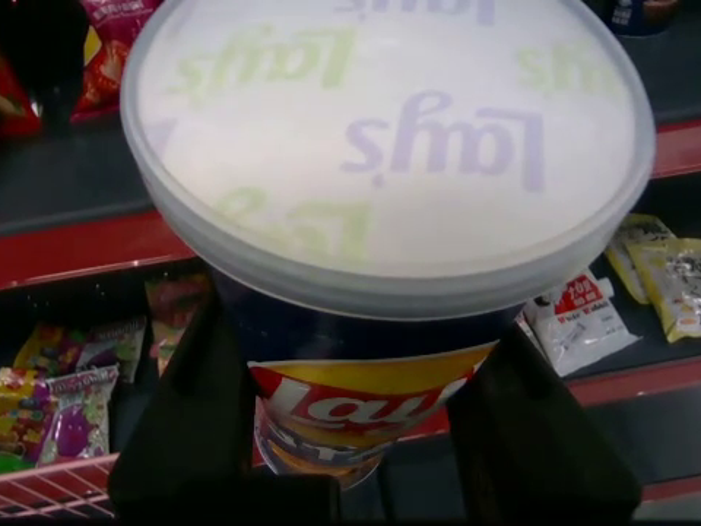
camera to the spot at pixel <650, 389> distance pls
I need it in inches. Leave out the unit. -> 28
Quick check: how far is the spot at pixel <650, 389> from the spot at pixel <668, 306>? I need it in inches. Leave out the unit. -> 5
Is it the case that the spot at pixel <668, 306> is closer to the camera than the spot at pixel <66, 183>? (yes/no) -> No.
